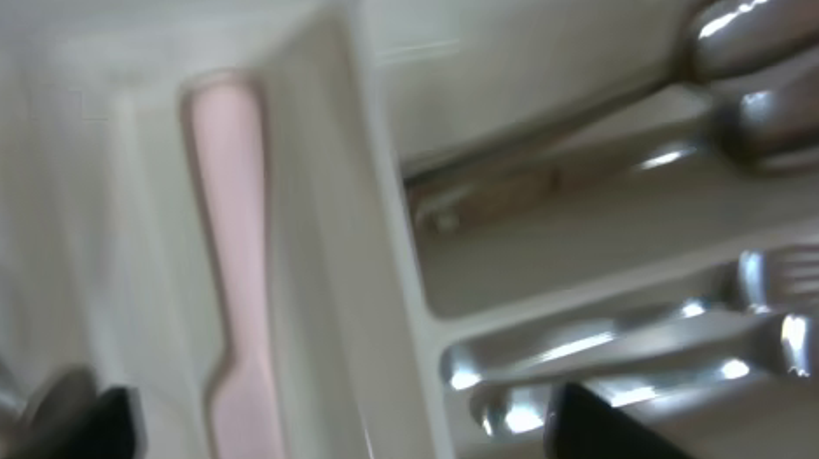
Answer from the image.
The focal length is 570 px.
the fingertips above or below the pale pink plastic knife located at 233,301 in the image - below
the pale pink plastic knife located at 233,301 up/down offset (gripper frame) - 42 millimetres down
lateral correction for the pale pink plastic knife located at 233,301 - 40 millimetres to the left
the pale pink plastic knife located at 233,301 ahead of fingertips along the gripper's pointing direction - 94 millimetres
